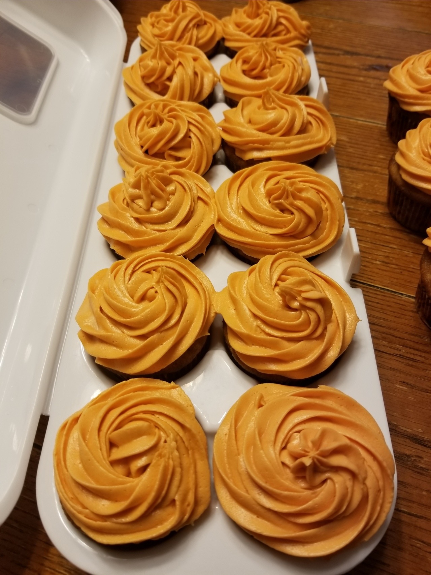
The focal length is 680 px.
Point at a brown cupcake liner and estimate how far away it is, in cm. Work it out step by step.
Pixel: (270, 375)
Opposite edges: (227, 353), (316, 380)
Apparent size = √((316 - 227)² + (380 - 353)²) = 93 px
True size ≈ 4.2 cm
Distance = focal length × true size / apparent size = 680 × 4.2 / 93 = 30.7 cm
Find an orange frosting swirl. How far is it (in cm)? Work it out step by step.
Pixel: (302, 470)
Opposite edges: (223, 421), (385, 518)
Apparent size = √((385 - 223)² + (518 - 421)²) = 189 px
True size ≈ 7.5 cm
Distance = focal length × true size / apparent size = 680 × 7.5 / 189 = 27.0 cm
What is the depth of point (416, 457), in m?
0.33
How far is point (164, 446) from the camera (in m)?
0.28
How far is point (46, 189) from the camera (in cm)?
38.8
